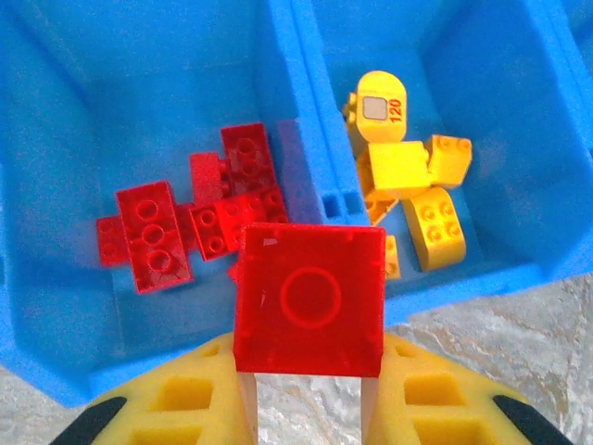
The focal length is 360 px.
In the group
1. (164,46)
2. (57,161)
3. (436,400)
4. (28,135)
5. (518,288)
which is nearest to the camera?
(436,400)

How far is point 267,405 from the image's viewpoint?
0.07 metres

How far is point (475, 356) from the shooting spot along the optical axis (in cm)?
27.8

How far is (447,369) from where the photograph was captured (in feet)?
0.23

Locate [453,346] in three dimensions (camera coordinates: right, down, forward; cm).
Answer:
(11.7, 9.4, 27.7)

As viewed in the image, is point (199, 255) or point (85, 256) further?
point (199, 255)

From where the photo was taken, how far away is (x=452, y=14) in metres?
0.27

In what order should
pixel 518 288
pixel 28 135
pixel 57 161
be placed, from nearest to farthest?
pixel 28 135 < pixel 57 161 < pixel 518 288

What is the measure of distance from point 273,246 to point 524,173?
225 millimetres

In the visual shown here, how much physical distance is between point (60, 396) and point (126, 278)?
0.290 feet

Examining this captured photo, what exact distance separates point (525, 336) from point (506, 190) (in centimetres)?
12.4

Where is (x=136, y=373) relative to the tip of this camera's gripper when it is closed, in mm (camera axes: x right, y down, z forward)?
(-89, 45, 100)

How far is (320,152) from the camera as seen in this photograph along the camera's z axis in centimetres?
17.2

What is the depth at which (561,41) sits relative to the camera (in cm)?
20.9

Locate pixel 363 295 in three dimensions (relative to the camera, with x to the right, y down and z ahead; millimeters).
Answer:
(13, 15, 74)

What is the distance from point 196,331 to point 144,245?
73 mm

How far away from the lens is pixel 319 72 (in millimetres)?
181

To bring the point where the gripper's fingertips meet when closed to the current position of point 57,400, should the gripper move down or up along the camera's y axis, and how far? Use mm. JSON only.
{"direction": "down", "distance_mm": 53}

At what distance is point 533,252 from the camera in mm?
239

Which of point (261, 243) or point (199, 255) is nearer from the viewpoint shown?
point (261, 243)

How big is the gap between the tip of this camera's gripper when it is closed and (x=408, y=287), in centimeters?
17.7

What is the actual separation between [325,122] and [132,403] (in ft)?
0.48

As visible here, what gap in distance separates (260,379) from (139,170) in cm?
23.8

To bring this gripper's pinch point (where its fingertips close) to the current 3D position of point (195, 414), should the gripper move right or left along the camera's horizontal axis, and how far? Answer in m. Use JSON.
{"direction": "left", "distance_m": 0.018}

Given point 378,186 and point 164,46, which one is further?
point 164,46

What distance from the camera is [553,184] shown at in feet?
0.71

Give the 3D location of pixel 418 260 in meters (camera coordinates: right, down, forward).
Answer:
(0.091, 0.029, 0.282)
